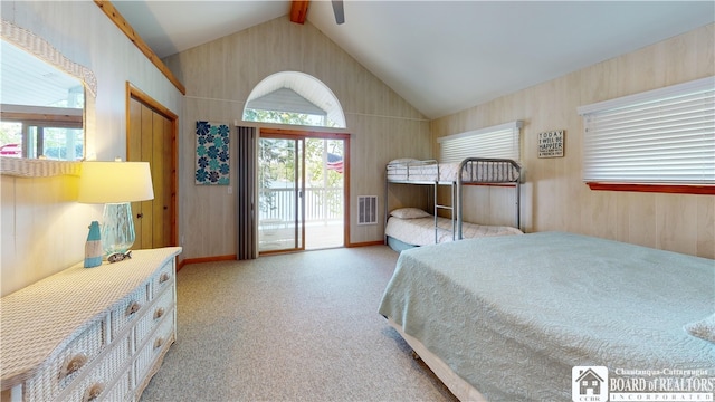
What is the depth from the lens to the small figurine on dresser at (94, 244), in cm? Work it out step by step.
Edge pixels: (93, 220), (93, 267)
True span parallel to the image plane: about 26.2 cm
Apparent span = 267 - 220 = 47 px
Focal length: about 280 px
Distance from the camera = focal length * true span / apparent span = 280 * 26.2 / 47 = 156.1 cm
